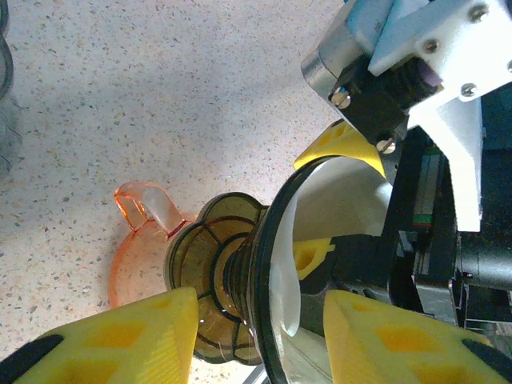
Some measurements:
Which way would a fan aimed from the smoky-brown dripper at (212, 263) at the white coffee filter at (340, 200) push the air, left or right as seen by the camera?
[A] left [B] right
[B]
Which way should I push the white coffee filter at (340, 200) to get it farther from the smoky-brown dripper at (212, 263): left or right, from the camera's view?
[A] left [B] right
[B]
